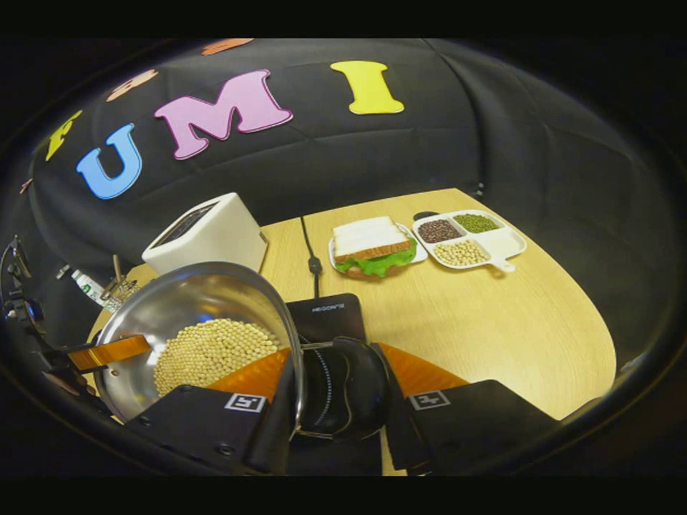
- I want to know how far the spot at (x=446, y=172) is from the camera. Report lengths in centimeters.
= 59.0
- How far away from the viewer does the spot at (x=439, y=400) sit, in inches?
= 2.2
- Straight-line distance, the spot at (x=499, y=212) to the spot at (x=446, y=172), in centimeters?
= 27.8
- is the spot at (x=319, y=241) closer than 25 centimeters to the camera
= no
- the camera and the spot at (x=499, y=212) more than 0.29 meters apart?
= yes
